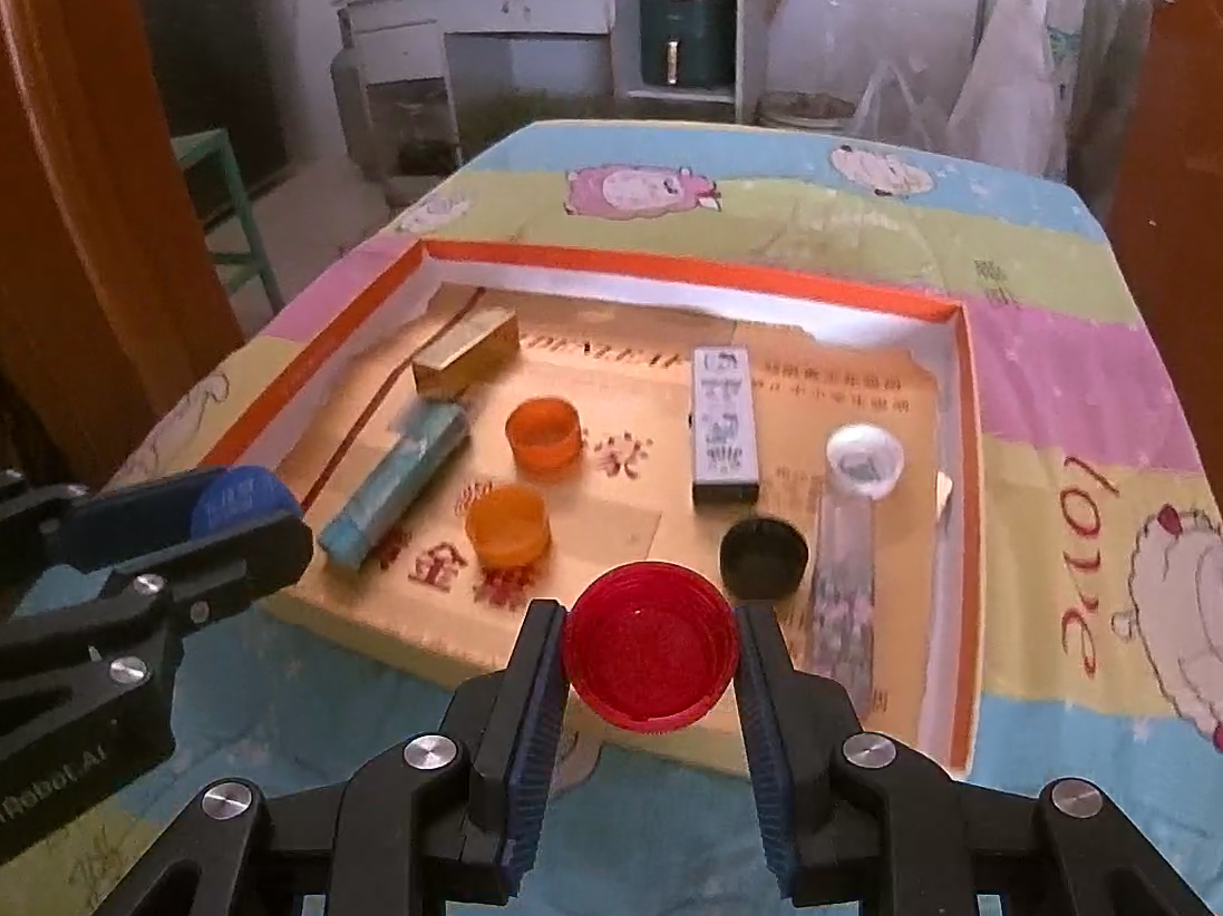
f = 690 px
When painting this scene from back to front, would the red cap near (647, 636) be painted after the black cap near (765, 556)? yes
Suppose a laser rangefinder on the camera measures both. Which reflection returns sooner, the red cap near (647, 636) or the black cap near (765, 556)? the red cap
